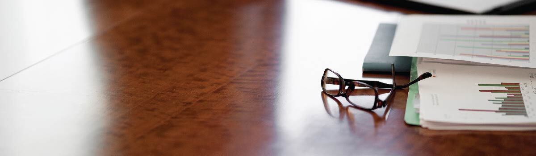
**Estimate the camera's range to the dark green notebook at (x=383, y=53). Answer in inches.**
51.0

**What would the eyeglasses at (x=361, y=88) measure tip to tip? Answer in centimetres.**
16.1

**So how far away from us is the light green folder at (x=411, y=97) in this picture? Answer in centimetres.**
115.4

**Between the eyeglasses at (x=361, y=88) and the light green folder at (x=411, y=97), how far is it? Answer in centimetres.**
7.7

